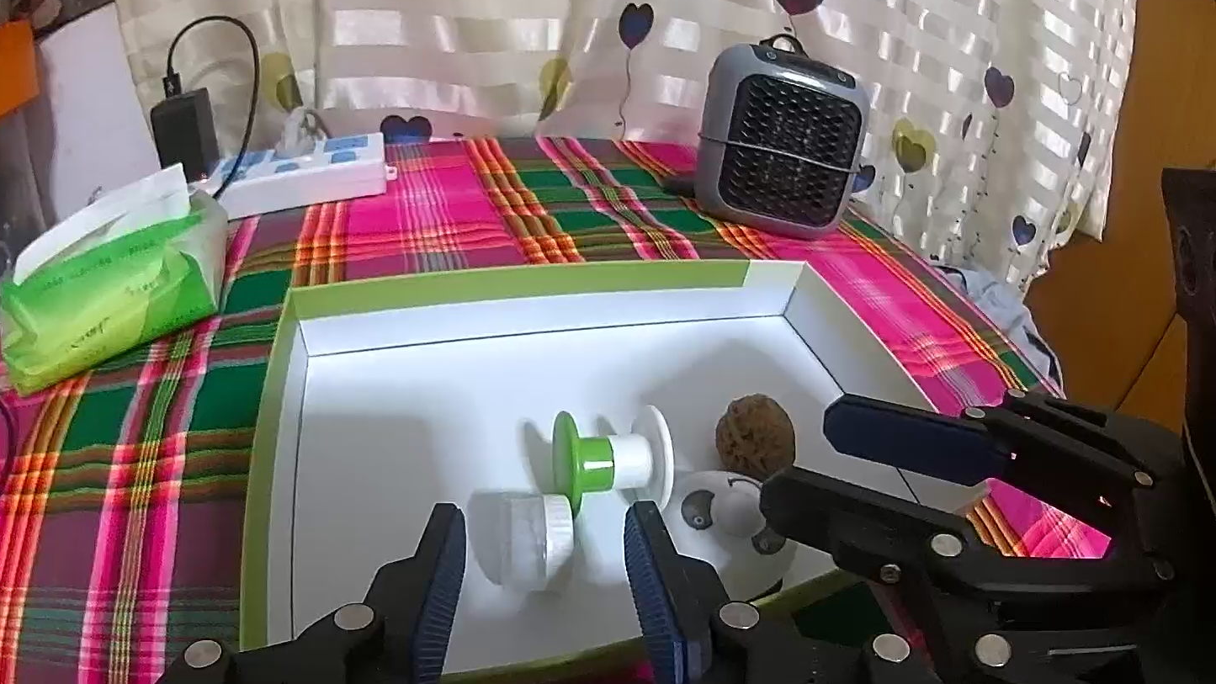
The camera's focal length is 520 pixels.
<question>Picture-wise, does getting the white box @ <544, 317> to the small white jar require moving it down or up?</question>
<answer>Down</answer>
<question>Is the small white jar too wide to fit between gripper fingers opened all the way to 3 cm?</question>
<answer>No</answer>
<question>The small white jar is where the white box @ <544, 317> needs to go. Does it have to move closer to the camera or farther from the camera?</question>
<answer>Closer</answer>
